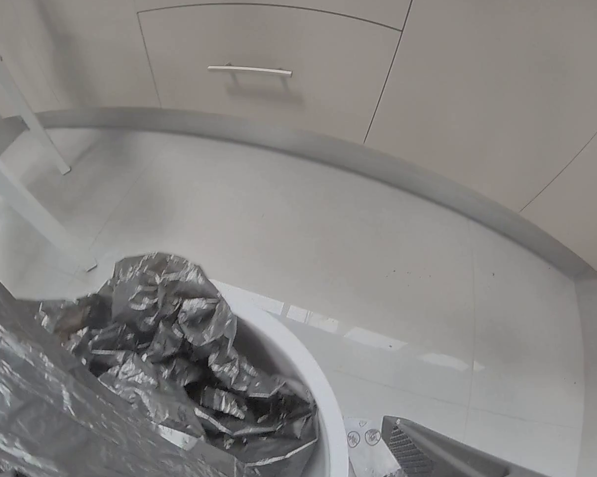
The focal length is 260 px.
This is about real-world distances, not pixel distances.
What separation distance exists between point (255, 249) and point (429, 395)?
40.7cm

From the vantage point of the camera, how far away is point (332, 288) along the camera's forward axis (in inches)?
17.81

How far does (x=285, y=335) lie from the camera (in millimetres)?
153

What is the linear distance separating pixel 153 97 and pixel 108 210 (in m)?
0.282

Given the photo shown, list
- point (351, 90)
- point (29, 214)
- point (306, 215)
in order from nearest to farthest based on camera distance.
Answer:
point (29, 214) → point (351, 90) → point (306, 215)

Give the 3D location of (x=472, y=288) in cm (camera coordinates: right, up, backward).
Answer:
(38.0, -9.1, -50.5)

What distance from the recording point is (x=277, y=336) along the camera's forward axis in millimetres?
151

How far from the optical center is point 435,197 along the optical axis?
625 mm

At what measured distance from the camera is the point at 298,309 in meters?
0.420

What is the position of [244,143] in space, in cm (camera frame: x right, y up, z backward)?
(-13.4, 25.1, -65.5)

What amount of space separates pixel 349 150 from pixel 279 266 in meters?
0.322

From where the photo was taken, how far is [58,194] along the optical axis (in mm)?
502

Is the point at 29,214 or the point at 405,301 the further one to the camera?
the point at 405,301

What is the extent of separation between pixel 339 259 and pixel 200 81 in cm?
45.2

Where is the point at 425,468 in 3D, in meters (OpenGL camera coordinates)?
(0.043, -0.067, -0.056)

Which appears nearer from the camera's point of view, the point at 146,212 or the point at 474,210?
the point at 146,212

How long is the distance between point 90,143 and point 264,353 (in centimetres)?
85.4

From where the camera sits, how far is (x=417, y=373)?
38.8cm

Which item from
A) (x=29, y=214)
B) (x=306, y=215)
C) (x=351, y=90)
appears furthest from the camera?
(x=306, y=215)

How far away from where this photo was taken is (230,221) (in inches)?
19.88

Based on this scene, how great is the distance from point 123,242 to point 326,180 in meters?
0.464

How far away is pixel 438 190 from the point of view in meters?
0.603

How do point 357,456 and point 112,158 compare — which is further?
point 112,158
